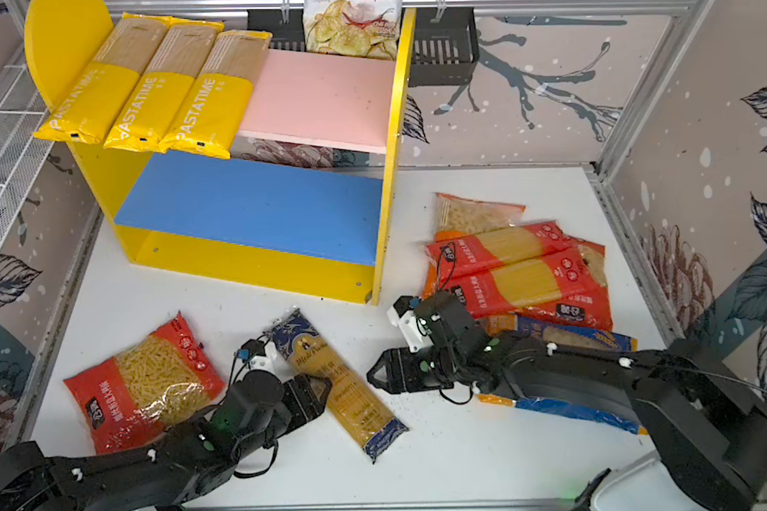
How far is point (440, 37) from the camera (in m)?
0.966
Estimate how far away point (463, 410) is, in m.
0.877
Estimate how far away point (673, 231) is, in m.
1.030
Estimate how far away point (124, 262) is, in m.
1.073
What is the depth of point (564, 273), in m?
0.973
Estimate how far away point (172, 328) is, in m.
0.927
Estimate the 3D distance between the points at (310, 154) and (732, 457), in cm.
96.9
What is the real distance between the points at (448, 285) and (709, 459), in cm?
54.9
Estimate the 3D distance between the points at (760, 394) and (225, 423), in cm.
83.3
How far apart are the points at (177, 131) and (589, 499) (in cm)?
70.4
